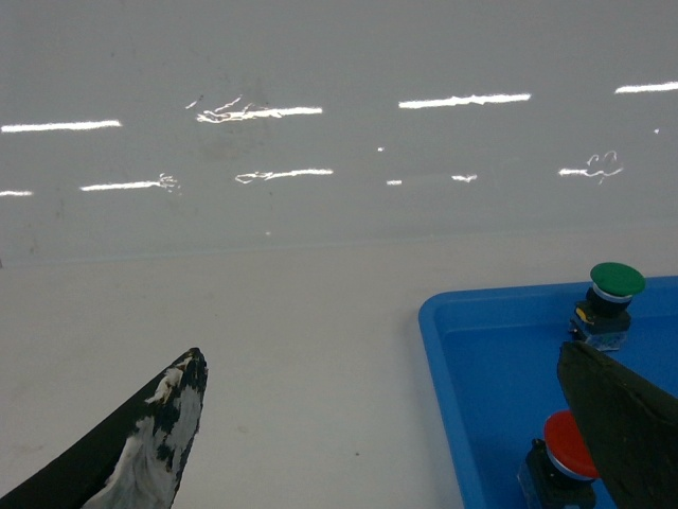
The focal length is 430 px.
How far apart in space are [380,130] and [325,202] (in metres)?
0.109

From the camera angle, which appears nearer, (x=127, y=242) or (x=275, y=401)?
(x=275, y=401)

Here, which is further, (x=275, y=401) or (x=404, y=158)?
(x=404, y=158)

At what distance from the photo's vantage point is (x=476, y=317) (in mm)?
398

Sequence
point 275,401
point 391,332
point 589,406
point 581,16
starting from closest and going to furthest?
point 589,406 → point 275,401 → point 391,332 → point 581,16

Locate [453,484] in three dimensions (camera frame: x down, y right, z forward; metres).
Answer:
(0.150, 0.070, 0.293)

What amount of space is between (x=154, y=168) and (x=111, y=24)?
6.26 inches

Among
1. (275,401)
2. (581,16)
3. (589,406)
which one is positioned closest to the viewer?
(589,406)

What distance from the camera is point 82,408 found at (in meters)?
0.360

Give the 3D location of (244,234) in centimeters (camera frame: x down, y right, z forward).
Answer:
(-3.9, -13.5, 54.2)

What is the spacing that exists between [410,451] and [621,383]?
260 millimetres

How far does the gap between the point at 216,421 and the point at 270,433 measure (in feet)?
0.154

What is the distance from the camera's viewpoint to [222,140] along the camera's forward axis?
515 millimetres

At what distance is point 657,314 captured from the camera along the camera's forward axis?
1.314 feet

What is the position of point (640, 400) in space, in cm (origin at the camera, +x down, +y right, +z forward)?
(2.4, 5.1, 7.6)

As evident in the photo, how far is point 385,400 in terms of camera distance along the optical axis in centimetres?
35.0

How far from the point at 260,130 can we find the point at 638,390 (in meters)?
0.499

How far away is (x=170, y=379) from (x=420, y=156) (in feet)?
1.578

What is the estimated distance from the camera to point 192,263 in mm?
522

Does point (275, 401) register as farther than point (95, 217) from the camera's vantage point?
No

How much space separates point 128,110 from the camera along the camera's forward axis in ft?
1.641

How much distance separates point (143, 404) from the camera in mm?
77

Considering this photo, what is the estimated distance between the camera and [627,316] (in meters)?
0.351
